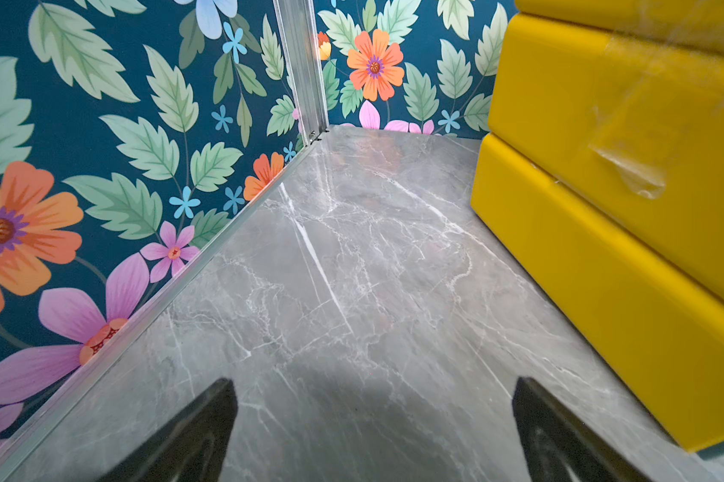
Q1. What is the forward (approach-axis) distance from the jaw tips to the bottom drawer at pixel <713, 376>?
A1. 23 mm.

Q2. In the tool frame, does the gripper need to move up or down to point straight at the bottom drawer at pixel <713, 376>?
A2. The gripper should go down.

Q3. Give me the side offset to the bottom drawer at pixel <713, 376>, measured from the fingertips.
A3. Close to 147 mm to the right.

